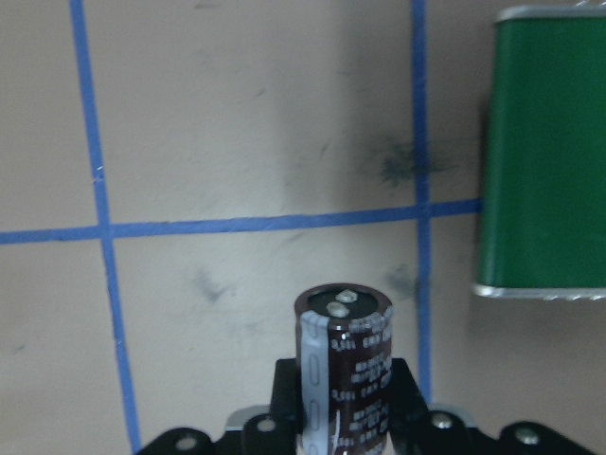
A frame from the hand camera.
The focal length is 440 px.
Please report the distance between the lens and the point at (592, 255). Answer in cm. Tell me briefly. 25.5cm.
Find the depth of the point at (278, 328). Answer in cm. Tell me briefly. It's roughly 34.6cm from the lens.
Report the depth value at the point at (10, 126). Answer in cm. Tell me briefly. Estimated at 32.5cm.
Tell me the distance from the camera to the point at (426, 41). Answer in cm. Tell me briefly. About 30.4cm.
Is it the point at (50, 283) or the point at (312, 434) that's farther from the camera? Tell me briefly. The point at (50, 283) sits farther back.
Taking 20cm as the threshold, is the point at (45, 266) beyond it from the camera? Yes.
